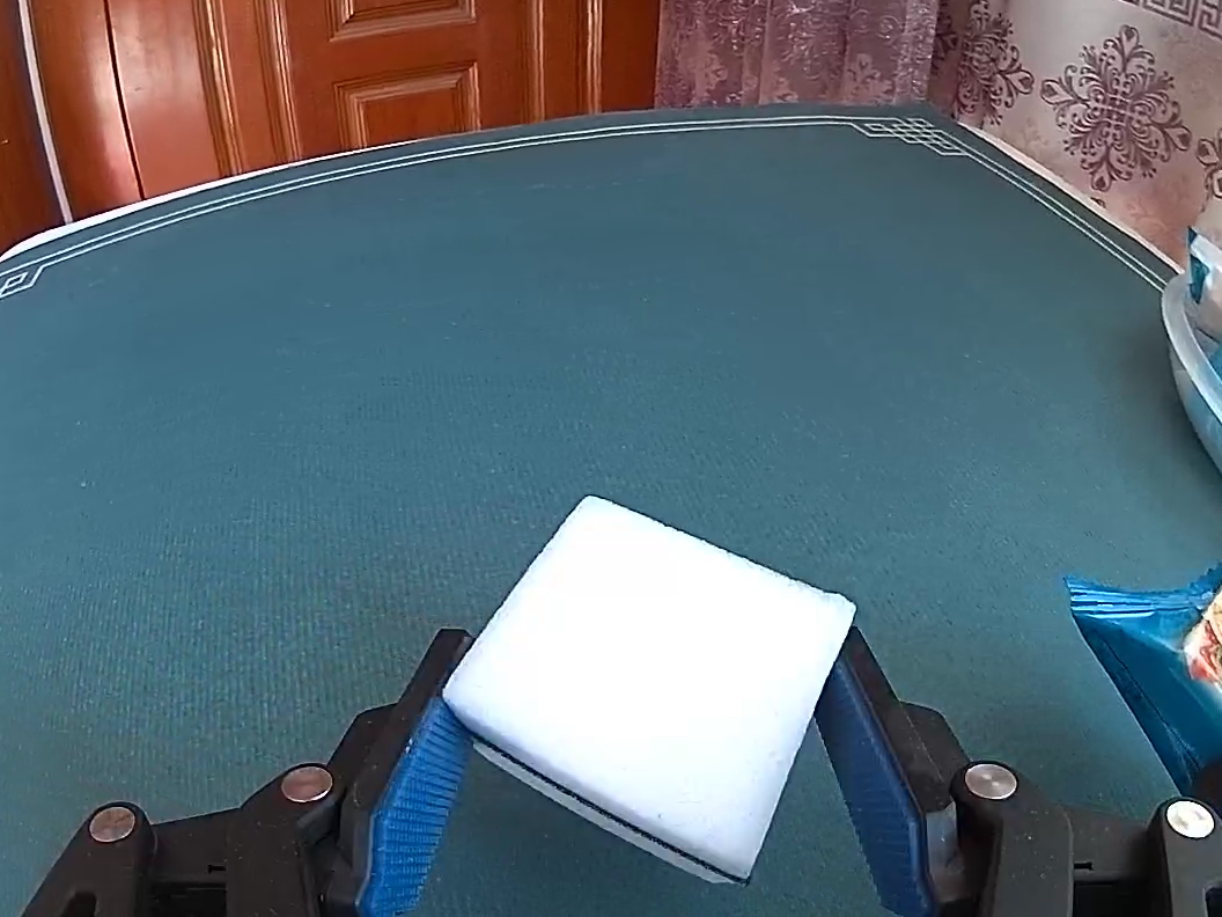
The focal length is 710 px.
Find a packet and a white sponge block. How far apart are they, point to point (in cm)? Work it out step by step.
Packet: pixel (1212, 680), depth ≈ 10.3 cm
White sponge block: pixel (646, 680), depth ≈ 10.0 cm
Difference across the image ≈ 11.0 cm
Depth difference = 10.3 - 10.0 = 0.3 cm
Distance = √(difference across the image² + depth difference²) = √(11.0² + 0.3²) = 11.0 cm
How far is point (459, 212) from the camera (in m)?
0.332
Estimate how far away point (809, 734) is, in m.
0.153
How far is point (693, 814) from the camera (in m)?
0.089
